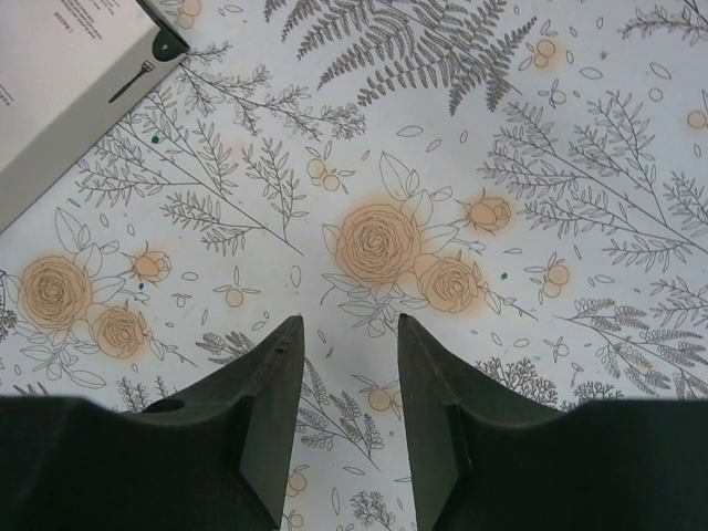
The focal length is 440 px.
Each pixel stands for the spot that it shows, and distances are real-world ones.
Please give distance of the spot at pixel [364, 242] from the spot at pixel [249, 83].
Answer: approximately 4 inches
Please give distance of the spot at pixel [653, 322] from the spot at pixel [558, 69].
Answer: approximately 5 inches
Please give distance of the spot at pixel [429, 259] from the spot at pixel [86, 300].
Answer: approximately 7 inches
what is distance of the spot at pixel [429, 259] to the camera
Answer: approximately 8 inches
